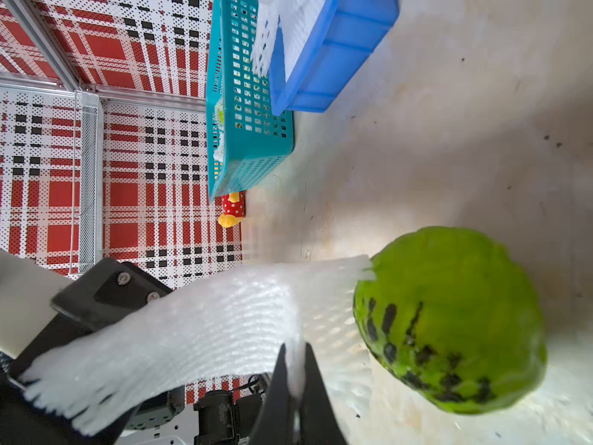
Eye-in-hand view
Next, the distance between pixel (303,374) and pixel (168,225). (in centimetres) Around 80.6 centimetres.
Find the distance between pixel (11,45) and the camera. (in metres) Maybe 0.551 metres.
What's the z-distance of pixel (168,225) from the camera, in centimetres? The camera is 77.4 centimetres from pixel (168,225).
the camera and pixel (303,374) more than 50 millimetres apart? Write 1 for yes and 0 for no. 1
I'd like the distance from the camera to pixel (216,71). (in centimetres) 52.3 centimetres or so.
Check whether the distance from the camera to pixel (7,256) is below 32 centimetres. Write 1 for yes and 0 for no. 1
